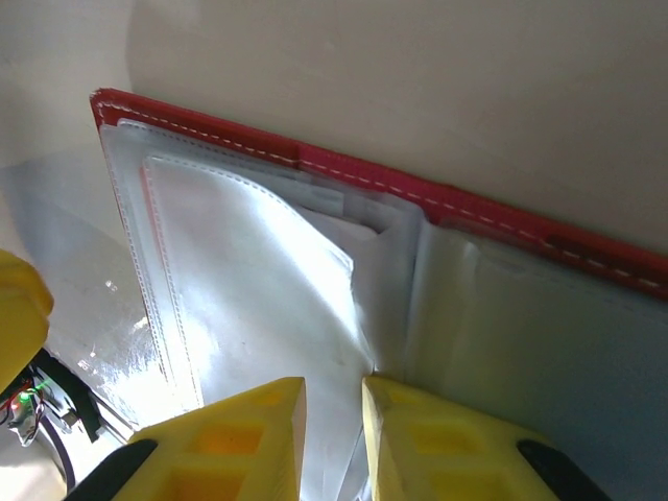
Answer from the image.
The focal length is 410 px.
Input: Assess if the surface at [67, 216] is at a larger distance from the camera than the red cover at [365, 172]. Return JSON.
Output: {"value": true}
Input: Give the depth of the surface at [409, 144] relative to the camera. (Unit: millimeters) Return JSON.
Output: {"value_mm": 64}
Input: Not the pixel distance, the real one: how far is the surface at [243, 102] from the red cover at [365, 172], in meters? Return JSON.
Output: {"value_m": 0.029}
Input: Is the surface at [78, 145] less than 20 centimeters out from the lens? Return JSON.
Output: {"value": true}
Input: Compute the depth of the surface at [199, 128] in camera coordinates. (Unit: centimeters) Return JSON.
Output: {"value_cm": 8.6}
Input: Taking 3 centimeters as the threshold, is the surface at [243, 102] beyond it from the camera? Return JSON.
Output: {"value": true}
